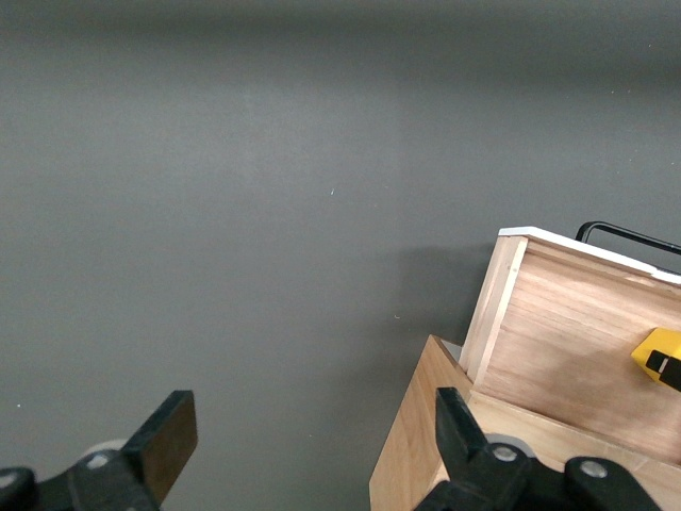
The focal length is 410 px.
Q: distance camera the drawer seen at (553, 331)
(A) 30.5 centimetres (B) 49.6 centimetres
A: B
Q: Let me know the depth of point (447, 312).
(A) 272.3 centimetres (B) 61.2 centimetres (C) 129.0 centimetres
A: B
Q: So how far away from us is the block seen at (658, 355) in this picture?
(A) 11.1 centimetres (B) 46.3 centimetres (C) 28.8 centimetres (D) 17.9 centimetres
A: B
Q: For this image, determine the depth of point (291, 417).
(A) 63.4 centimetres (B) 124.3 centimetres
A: A
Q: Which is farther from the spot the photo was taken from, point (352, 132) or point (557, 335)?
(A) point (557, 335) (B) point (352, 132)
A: B
